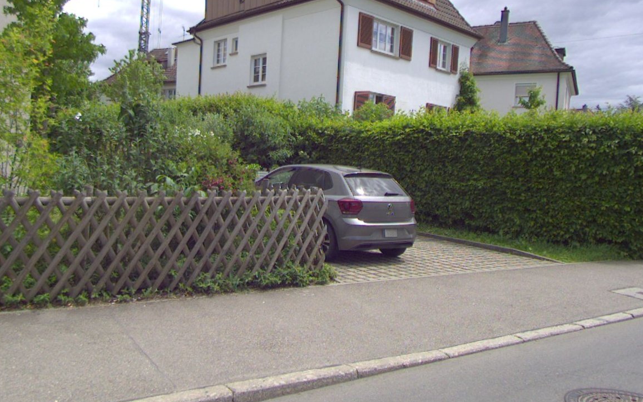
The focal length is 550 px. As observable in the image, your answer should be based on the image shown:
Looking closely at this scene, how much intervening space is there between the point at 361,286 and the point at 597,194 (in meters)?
6.94

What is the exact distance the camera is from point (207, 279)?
5935 mm

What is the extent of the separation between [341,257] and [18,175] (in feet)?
16.6

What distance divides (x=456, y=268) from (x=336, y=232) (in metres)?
1.87

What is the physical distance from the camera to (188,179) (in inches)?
263

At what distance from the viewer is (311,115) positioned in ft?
52.8

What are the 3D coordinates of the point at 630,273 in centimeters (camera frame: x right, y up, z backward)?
(483, -111, -944)

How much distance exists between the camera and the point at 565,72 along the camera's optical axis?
36.1 meters

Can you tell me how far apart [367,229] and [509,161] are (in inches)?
203

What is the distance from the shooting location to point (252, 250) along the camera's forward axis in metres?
7.26

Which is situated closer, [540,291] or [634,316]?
[634,316]

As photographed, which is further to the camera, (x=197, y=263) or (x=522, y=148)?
(x=522, y=148)

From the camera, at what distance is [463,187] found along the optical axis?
12.9m

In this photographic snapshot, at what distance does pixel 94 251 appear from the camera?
16.8 ft

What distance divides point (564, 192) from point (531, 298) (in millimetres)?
5357

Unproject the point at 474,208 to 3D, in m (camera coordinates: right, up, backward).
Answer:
(3.36, -0.16, -12.79)

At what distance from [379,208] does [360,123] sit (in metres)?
6.53

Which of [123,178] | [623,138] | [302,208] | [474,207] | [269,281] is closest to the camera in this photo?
[123,178]

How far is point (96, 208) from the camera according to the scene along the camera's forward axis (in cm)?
555

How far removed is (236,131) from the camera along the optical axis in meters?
15.9

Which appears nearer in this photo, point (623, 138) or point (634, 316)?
point (634, 316)

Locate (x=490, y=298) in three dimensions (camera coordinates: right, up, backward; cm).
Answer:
(200, -112, -695)

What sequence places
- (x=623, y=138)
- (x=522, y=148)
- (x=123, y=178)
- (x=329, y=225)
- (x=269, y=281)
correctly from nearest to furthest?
(x=123, y=178), (x=269, y=281), (x=329, y=225), (x=623, y=138), (x=522, y=148)
